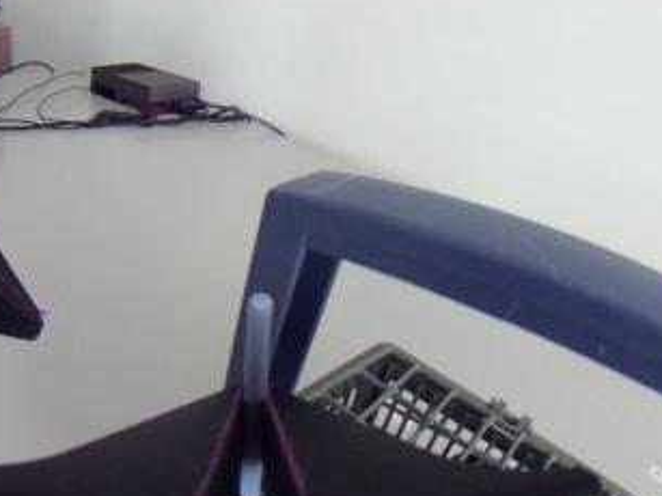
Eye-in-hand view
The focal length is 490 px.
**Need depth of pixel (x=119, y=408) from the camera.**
274 millimeters

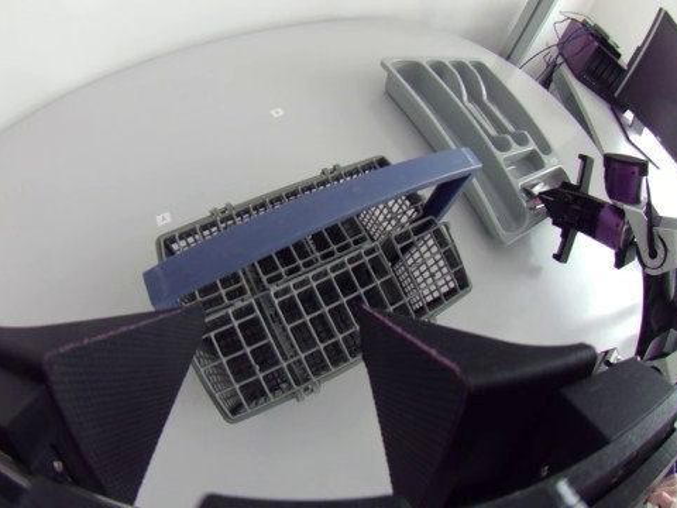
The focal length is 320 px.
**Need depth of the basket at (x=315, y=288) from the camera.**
221 millimeters

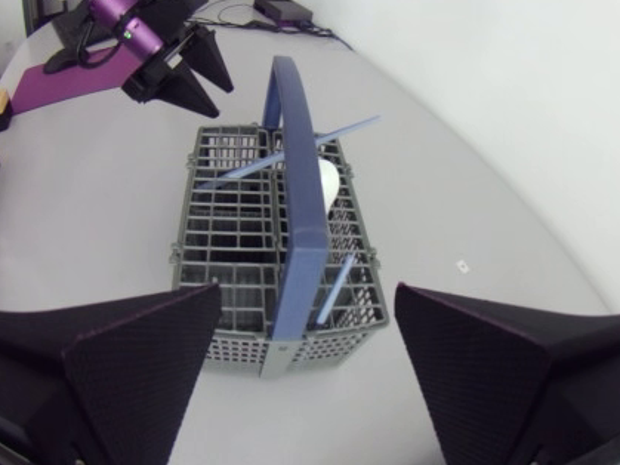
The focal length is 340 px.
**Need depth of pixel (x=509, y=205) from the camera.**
551 millimeters

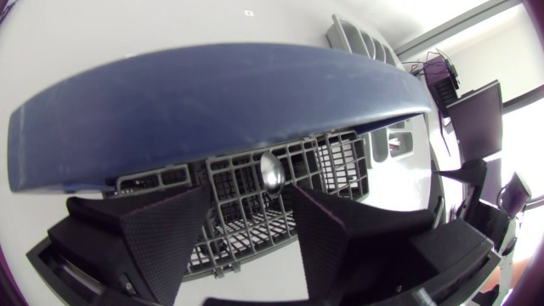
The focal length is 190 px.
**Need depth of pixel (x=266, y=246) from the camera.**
119 millimeters

